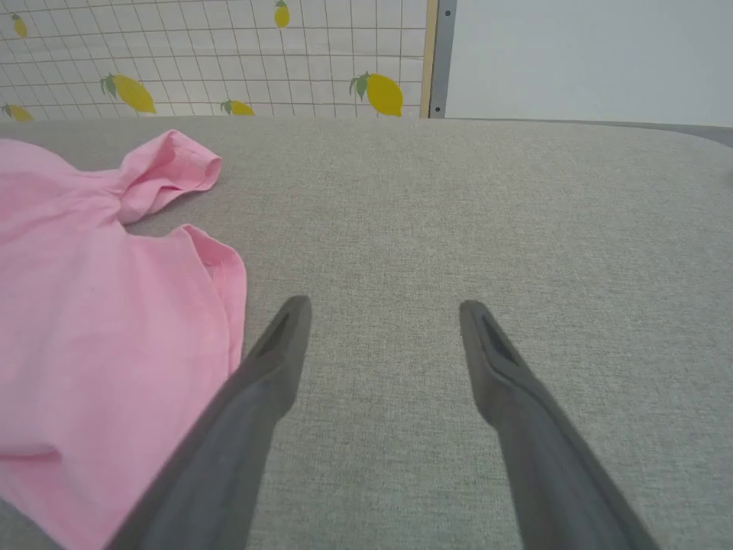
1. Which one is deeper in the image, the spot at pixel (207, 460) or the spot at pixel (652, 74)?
spot at pixel (652, 74)
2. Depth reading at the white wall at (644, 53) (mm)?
895
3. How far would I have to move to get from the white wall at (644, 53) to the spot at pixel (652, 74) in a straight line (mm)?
65
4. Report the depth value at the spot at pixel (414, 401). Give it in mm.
164
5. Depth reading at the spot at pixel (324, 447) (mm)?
154
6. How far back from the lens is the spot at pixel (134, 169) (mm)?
241
